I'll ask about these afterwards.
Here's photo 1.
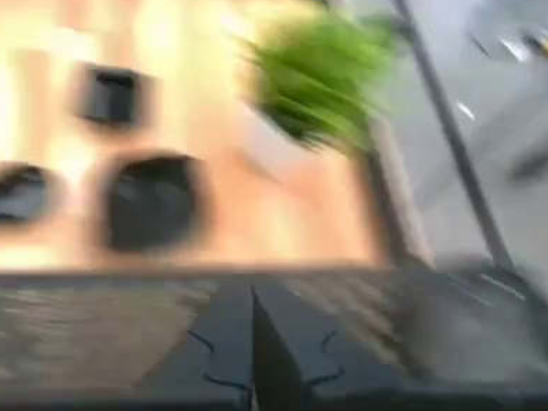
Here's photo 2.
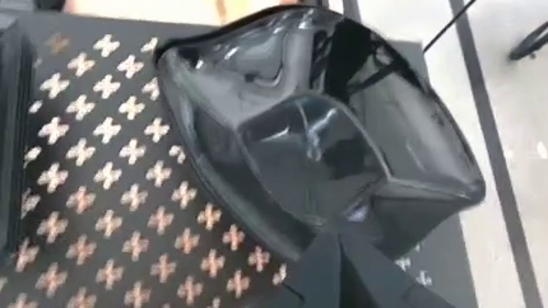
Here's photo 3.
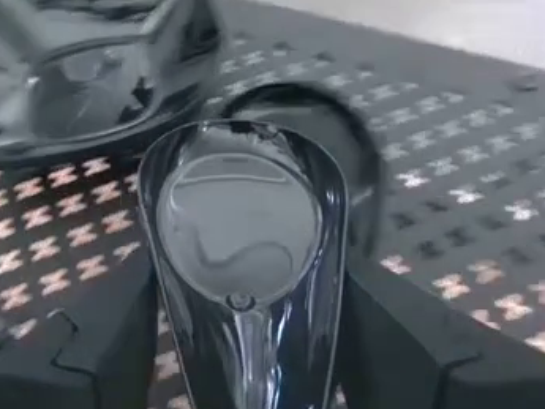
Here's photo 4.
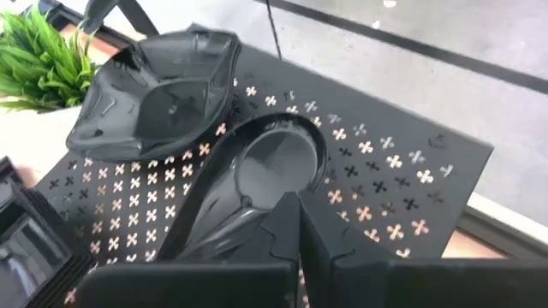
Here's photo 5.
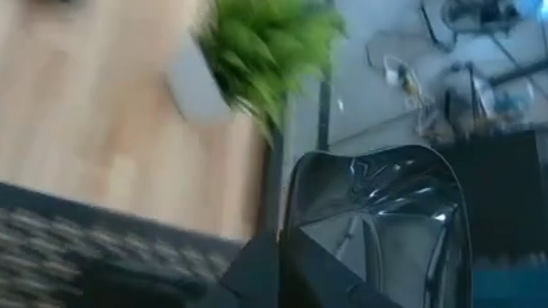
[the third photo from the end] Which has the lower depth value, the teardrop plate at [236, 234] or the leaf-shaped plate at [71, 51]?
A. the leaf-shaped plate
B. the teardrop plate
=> B.
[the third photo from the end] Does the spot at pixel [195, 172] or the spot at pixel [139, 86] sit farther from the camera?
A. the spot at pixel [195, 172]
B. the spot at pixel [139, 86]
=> B.
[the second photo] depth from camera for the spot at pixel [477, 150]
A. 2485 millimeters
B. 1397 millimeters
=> B.
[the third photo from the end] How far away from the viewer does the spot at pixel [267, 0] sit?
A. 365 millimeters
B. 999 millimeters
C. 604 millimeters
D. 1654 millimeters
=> D.
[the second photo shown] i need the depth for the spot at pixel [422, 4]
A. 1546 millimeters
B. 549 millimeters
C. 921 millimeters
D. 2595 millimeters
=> A.
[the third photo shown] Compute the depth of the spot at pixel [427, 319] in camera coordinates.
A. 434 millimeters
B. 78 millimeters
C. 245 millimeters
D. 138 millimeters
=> B.
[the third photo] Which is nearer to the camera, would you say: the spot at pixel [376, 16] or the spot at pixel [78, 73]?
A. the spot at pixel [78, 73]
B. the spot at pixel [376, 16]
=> A.
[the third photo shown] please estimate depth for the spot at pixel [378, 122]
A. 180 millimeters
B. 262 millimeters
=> A.
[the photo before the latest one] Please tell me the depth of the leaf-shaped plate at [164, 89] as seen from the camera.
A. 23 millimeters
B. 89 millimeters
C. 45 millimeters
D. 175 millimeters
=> D.
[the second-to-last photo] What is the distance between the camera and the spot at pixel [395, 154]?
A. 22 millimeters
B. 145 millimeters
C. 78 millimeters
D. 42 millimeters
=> B.
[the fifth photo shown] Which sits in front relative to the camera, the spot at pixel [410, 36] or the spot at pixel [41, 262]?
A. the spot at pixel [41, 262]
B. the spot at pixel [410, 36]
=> A.
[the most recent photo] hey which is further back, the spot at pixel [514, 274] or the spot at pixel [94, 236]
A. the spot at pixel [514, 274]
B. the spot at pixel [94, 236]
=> A.
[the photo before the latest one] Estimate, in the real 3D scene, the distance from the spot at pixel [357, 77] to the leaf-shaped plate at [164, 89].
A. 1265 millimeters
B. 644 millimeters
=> A.
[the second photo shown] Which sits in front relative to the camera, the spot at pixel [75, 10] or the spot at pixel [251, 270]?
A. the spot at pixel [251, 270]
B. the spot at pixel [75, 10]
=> A.
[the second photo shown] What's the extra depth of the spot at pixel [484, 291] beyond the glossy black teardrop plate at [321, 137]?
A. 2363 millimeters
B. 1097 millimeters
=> B.
